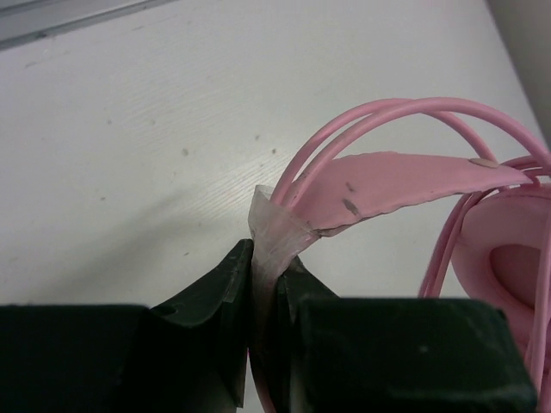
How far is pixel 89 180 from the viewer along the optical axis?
339 mm

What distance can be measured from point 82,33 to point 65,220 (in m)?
0.196

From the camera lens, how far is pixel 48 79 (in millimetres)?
332

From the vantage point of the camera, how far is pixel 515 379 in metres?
0.029

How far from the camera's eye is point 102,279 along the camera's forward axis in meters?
0.337

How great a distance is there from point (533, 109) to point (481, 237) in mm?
664

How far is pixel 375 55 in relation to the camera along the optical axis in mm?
501

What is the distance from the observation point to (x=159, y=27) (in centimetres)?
37.9

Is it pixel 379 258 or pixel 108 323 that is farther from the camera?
pixel 379 258

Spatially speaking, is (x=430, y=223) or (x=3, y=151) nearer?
(x=3, y=151)

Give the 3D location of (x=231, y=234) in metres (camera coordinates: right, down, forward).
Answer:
(-0.054, 0.027, 0.393)

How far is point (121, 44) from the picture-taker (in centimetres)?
36.2

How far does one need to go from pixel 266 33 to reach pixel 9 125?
30.5 centimetres

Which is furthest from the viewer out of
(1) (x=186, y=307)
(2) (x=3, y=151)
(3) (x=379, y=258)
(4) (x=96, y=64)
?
(3) (x=379, y=258)

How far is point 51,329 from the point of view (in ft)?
0.106

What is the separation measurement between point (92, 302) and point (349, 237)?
314 mm

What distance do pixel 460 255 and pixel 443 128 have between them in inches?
16.55

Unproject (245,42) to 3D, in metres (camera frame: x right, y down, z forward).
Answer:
(-0.040, -0.211, 0.419)

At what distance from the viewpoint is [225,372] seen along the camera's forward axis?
7.5 centimetres

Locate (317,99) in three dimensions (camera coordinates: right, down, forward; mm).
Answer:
(53, -151, 453)

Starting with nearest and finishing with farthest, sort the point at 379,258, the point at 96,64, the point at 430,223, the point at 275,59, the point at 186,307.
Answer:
the point at 186,307
the point at 96,64
the point at 275,59
the point at 379,258
the point at 430,223

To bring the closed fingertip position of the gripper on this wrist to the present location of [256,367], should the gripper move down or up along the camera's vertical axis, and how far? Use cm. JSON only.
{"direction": "down", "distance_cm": 3.6}

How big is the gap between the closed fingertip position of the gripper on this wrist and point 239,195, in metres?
0.257

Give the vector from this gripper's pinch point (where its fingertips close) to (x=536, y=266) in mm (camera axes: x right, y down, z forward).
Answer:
(130, 10, 9)

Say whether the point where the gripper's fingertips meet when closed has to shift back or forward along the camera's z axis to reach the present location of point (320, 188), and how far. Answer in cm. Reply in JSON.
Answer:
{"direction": "back", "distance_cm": 2.8}

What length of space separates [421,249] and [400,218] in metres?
0.059

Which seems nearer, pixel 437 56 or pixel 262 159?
pixel 262 159
